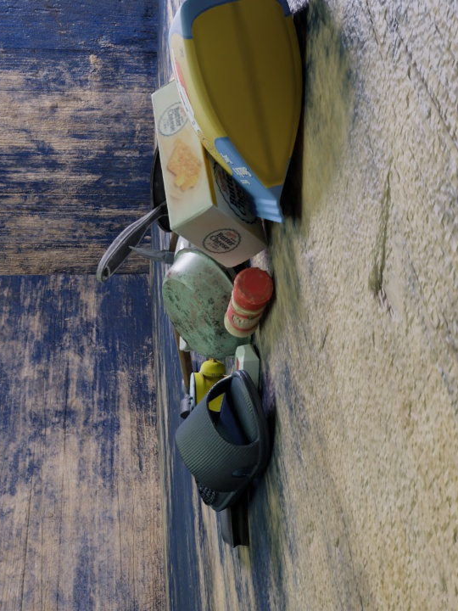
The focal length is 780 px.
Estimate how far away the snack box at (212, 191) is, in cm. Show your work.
Edge pixels: (152, 95), (255, 256)
Real size across the view: about 21.5 cm
Apparent size = sqrt((255 - 152)^2 + (256 - 95)^2) = 191 px
Distance from the camera = focal length * real size / apparent size = 780 * 21.5 / 191 = 87.8 cm
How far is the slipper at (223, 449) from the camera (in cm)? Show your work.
Edge pixels: (244, 371), (216, 511)
Real size across the view: about 16.7 cm
Apparent size = sqrt((244 - 216)^2 + (511 - 371)^2) = 143 px
Distance from the camera = focal length * real size / apparent size = 780 * 16.7 / 143 = 91.1 cm
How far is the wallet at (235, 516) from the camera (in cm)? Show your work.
Edge pixels: (244, 491), (246, 546)
Real size across the view: about 7.3 cm
Apparent size = sqrt((246 - 244)^2 + (546 - 491)^2) = 55 px
Distance from the camera = focal length * real size / apparent size = 780 * 7.3 / 55 = 103.5 cm
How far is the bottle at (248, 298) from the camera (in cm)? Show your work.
Edge pixels: (261, 269), (232, 335)
Real size across the view: about 8.0 cm
Apparent size = sqrt((261 - 232)^2 + (335 - 269)^2) = 72 px
Distance from the camera = focal length * real size / apparent size = 780 * 8.0 / 72 = 86.7 cm
